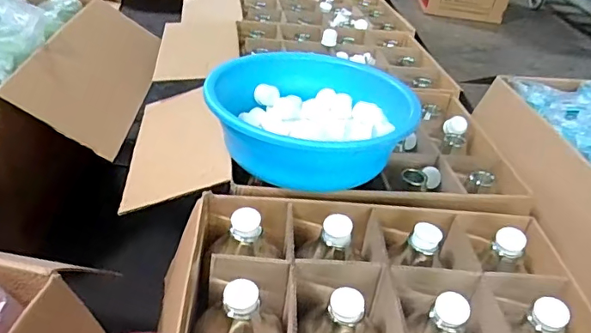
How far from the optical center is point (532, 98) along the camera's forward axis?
3.769ft

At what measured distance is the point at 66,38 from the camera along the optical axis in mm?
1194

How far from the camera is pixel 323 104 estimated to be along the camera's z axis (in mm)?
1038

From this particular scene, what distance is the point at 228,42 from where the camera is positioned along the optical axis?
1.445 meters

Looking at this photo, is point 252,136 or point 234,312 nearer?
point 234,312

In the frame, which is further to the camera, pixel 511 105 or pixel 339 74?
pixel 511 105

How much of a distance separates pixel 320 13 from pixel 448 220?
110.3 centimetres

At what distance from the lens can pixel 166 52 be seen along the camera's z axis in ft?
4.437

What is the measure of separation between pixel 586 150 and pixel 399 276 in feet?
1.672

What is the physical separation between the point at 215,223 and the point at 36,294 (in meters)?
0.321

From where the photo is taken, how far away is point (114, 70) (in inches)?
46.96

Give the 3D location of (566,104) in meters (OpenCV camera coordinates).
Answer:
(0.607, -0.139, 1.111)

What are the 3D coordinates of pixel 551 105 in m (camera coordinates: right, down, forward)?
(0.579, -0.137, 1.124)

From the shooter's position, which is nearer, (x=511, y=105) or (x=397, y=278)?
(x=397, y=278)

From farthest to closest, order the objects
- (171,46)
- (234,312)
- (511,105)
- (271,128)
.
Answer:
(171,46), (511,105), (271,128), (234,312)

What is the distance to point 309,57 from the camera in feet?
3.333

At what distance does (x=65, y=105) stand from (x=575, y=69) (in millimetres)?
2110

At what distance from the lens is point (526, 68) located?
2260 millimetres

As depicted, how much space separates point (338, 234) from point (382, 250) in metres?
0.073

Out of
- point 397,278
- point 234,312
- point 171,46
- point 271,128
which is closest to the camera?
point 234,312

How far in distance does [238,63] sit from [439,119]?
0.530 m

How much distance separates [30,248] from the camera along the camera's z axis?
1064 millimetres

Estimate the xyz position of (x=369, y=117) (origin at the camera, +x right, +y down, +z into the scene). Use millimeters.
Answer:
(152, -101, 1015)
